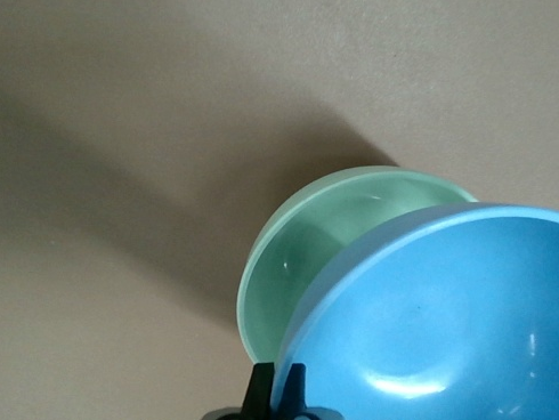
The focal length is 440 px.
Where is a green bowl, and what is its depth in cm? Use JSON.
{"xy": [315, 252], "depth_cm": 24.3}
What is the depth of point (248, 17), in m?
0.201
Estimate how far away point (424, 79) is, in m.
0.229
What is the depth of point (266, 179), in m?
0.235
